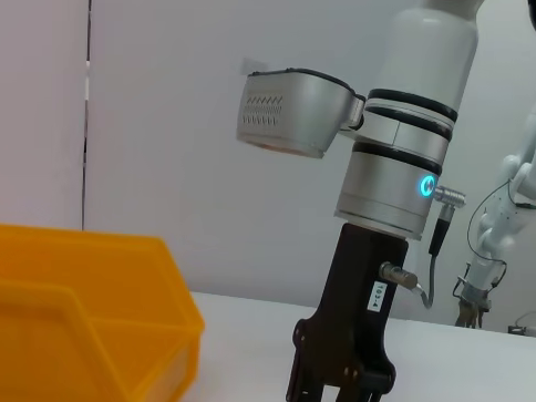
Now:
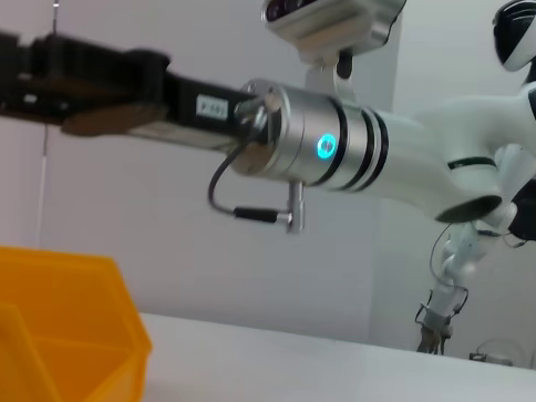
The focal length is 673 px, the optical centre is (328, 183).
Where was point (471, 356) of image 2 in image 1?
[510, 329]
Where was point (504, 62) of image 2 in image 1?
out of view
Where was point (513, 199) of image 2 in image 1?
out of view
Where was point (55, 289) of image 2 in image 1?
[108, 270]
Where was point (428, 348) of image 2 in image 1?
[465, 322]
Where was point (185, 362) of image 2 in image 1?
[233, 340]
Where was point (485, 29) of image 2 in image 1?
out of view
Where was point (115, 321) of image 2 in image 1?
[167, 301]
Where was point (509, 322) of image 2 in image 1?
out of view
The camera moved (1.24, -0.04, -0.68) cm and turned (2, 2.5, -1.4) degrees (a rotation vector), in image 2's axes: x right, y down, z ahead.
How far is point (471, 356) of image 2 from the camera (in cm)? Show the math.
Same point in image 1: (510, 329)
Lens distortion: small
With the camera's turn undone = (510, 329) rotated by (-2, -2.5, 1.4) degrees = (476, 356)
Shift in x = 476 - 471 = 5 px, too small to triangulate
Estimated depth ≈ 218.9 cm
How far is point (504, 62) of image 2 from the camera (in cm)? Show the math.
Same point in image 1: out of view, so can't triangulate
Estimated depth ≈ 199.6 cm
